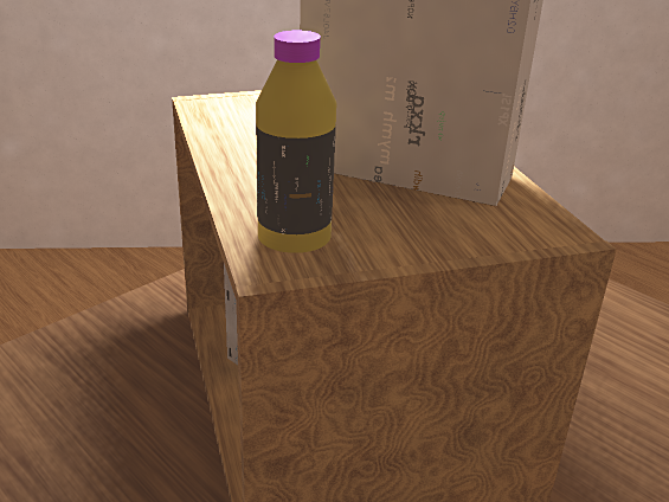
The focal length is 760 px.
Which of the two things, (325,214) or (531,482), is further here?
(531,482)

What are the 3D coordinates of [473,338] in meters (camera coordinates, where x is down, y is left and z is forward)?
(0.064, -0.101, 0.566)

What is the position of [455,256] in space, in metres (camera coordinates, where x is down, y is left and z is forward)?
(0.004, -0.085, 0.545)

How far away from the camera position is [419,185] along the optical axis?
632mm

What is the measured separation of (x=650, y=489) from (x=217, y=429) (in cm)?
42.2

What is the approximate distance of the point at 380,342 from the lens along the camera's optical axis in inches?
21.37

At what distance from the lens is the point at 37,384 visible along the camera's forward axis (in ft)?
2.71

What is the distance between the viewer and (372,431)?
0.59m

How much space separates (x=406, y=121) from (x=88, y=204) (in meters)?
2.32

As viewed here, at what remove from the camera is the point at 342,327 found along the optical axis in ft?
1.73

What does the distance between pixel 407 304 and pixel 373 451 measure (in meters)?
0.14

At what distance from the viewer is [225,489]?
714 mm

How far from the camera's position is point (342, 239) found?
55.9cm

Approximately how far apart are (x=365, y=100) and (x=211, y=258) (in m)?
0.38

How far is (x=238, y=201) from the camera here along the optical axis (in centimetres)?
60.7

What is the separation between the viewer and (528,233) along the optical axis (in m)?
0.58

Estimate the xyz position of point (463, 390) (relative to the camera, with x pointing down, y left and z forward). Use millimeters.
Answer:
(107, -99, 591)

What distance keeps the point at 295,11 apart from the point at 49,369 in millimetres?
1851

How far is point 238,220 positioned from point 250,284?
9.1cm
